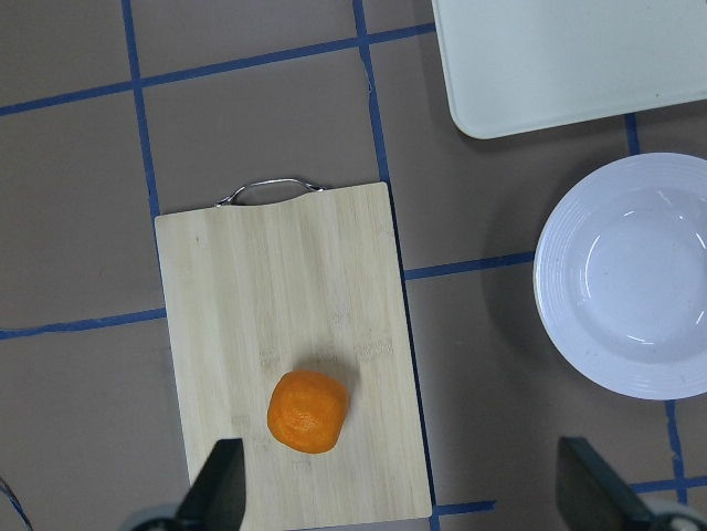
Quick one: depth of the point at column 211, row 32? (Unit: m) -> 0.527 metres
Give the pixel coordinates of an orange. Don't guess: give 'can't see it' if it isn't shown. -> column 307, row 413
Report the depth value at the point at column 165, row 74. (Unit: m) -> 0.533 metres
